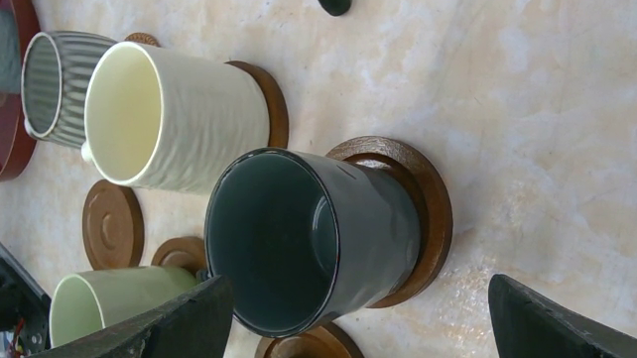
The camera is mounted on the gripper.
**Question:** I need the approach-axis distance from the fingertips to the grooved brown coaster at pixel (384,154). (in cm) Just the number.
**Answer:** 12.6

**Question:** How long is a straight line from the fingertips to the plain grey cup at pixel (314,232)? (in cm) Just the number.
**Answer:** 13.9

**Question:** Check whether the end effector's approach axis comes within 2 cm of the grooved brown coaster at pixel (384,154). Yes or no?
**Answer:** no

